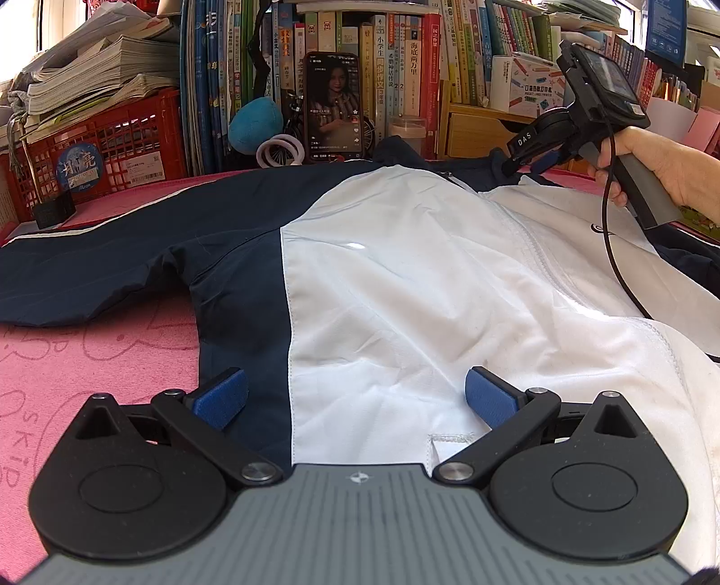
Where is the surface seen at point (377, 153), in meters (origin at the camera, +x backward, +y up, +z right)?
(-0.387, 0.168, 0.022)

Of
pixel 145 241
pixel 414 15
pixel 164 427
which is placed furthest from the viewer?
pixel 414 15

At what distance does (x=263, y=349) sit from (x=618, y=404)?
0.465 ft

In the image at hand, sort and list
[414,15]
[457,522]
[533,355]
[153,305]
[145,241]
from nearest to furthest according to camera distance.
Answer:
[457,522] → [533,355] → [153,305] → [145,241] → [414,15]

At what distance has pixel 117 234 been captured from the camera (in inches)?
9.92

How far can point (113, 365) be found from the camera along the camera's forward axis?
0.505 feet

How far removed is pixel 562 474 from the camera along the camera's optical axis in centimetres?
5.0

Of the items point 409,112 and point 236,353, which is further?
point 409,112

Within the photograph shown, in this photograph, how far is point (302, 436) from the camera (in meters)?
0.120

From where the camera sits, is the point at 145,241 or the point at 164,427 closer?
the point at 164,427

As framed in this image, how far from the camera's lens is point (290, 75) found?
0.382 meters

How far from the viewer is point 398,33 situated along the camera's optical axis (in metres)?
0.376

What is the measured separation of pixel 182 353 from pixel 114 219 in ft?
0.720

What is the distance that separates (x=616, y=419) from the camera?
70 millimetres

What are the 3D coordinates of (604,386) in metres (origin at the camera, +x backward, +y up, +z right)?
(-0.125, -0.046, 0.117)

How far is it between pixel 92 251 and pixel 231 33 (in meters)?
0.317

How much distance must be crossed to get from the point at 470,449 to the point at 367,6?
50.3 centimetres

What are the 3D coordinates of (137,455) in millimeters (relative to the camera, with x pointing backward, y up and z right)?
(-55, -35, -48)

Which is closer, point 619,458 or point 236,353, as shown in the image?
point 619,458

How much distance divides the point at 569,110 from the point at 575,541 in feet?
1.110

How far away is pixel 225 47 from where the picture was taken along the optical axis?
0.321 meters

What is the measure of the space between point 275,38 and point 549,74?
41.5 centimetres

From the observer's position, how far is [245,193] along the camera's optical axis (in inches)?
10.99
